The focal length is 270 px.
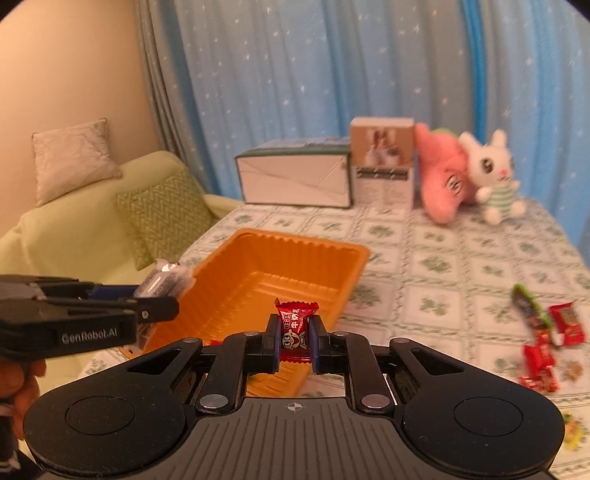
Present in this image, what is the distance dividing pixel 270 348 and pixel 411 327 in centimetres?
27.3

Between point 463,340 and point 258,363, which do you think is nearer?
point 258,363

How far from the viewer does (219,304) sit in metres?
0.393

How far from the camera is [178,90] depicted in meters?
1.144

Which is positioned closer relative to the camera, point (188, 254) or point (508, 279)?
point (508, 279)

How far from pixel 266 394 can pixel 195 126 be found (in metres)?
1.396

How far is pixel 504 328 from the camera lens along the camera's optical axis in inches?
10.62

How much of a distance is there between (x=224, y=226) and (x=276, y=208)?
13.2 centimetres

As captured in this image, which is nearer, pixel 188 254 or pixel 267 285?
pixel 267 285

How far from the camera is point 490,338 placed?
266 mm

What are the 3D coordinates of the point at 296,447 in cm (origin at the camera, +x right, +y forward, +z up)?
(0.0, 4.3, -3.6)

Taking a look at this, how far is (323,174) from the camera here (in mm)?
572

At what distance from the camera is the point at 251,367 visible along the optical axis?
0.088m

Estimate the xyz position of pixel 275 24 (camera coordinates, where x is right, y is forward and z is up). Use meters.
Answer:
(-0.063, 0.705, 0.801)

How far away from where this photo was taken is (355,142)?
1.731 feet

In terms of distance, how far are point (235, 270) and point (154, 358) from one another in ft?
1.156

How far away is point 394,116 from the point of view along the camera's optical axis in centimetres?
72.6
